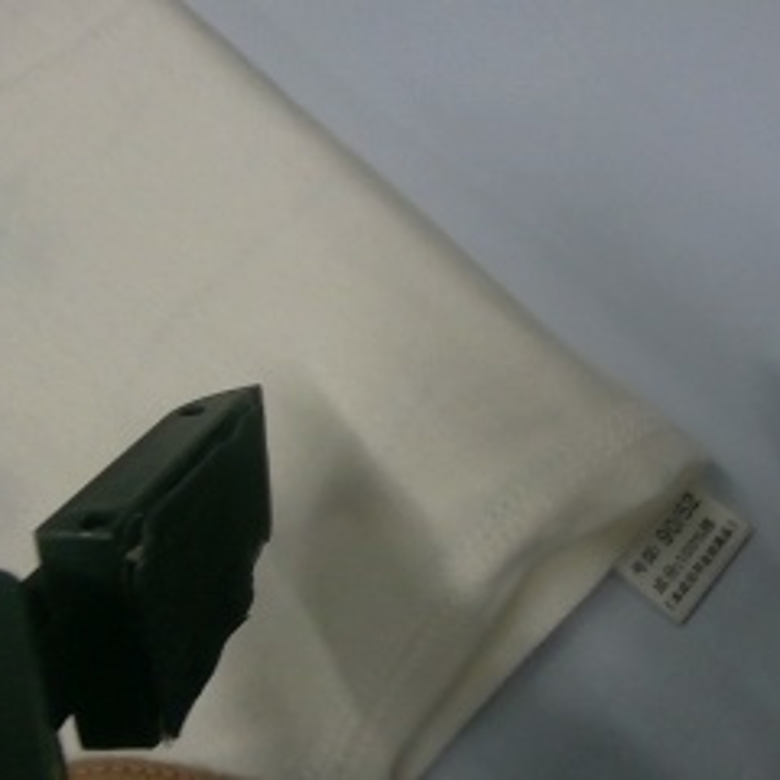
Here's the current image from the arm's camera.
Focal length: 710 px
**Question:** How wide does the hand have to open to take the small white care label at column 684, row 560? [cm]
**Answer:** 1.1 centimetres.

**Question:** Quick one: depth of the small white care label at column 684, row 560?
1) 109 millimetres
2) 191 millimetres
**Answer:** 1

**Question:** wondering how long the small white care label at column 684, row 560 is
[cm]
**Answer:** 1.9 centimetres.

